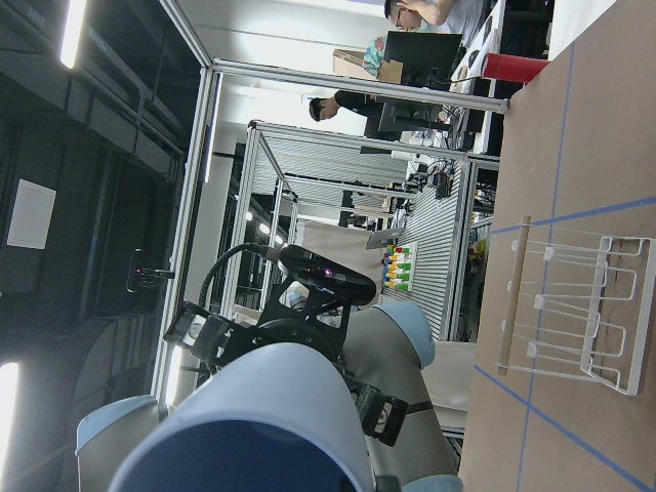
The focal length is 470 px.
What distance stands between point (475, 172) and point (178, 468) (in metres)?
1.996

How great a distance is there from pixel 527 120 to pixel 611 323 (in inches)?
26.78

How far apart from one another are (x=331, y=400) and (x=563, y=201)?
3.182 ft

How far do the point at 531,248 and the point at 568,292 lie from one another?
22.4 centimetres

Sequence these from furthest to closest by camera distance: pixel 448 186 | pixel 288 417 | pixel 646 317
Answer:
pixel 448 186, pixel 646 317, pixel 288 417

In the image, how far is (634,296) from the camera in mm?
701

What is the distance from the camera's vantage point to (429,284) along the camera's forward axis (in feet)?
7.522

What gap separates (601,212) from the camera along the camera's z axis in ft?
2.733

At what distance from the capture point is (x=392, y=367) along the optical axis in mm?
476

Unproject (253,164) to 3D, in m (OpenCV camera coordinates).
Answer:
(-0.338, -0.362, 2.144)

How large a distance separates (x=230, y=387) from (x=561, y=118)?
110.6 cm

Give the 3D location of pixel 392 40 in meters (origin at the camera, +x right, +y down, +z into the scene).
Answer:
(0.276, -0.884, 2.047)

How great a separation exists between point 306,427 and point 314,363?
0.047 metres

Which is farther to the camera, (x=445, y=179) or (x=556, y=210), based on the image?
(x=445, y=179)

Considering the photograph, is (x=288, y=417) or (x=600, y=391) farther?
(x=600, y=391)

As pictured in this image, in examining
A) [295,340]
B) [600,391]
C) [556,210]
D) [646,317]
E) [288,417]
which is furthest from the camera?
[556,210]

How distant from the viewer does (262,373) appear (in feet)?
0.498

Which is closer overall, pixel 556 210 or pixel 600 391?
pixel 600 391

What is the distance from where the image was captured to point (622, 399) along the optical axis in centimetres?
70.1

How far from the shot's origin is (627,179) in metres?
0.766

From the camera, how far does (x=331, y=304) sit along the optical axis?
1.377ft

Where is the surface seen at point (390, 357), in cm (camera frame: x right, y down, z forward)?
(6.3, 11.5, 48.1)

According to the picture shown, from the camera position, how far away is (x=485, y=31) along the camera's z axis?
2.192 metres
